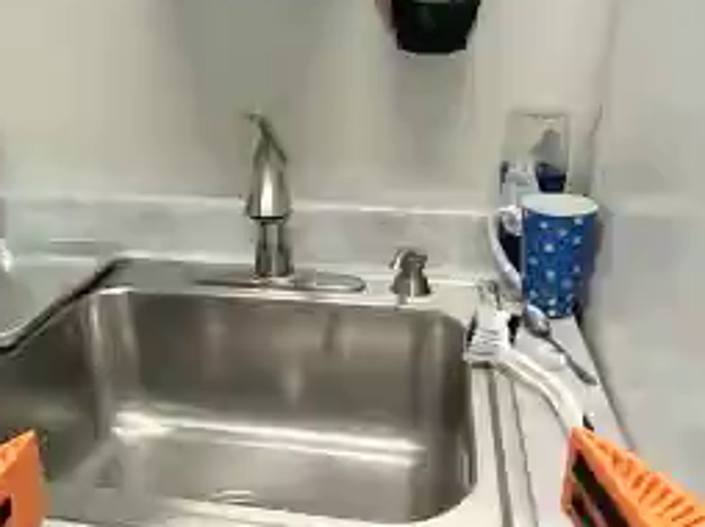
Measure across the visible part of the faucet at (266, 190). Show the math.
Physical size ≈ 22.3 cm
Edges: (264, 117), (270, 278)
Size in pixels = √((270 - 264)² + (278 - 117)²) = 161 px
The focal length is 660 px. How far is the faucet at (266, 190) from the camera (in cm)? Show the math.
Distance from the camera = focal length × physical size / size in pixels = 660 × 22.3 / 161 = 91.4 cm
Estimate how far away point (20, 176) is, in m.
1.09
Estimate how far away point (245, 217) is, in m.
1.01
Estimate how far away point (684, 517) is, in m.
0.14
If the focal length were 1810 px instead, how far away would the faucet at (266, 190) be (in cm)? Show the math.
Distance from the camera = focal length × physical size / size in pixels = 1810 × 22.3 / 161 = 250.7 cm
